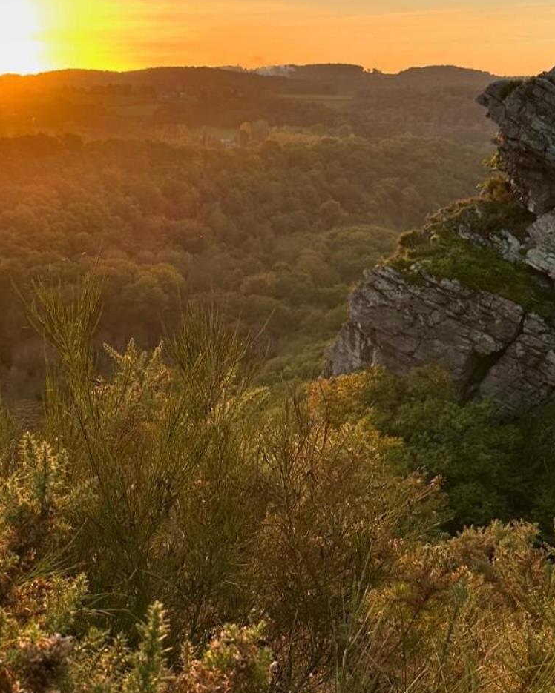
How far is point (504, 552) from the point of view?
8.92 metres

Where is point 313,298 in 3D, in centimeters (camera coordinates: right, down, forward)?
(332, -430, 7829)

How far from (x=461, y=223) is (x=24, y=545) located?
32.2m

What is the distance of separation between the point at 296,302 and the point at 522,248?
46.5m

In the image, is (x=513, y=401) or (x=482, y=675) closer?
(x=482, y=675)

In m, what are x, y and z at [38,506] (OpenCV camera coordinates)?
(-0.58, 0.39, 2.05)

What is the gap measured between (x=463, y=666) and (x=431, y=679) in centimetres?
26

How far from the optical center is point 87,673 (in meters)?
1.60

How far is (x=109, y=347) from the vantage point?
4.32m

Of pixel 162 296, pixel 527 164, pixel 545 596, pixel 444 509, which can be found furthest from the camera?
pixel 162 296

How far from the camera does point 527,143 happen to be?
30.0m

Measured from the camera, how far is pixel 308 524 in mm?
3447

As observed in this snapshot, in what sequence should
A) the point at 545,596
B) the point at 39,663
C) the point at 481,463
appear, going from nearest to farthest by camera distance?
the point at 39,663, the point at 545,596, the point at 481,463

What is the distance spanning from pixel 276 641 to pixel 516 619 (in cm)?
278

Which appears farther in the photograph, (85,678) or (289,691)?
(289,691)

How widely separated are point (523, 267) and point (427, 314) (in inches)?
150

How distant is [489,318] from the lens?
29539 mm

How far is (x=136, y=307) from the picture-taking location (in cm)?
6102

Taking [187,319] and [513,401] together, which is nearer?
[187,319]

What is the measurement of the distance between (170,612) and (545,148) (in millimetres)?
29460

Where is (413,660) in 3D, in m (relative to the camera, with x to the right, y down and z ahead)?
(0.51, 1.17, 3.09)

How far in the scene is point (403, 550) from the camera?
370cm

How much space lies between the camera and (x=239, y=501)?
3439mm
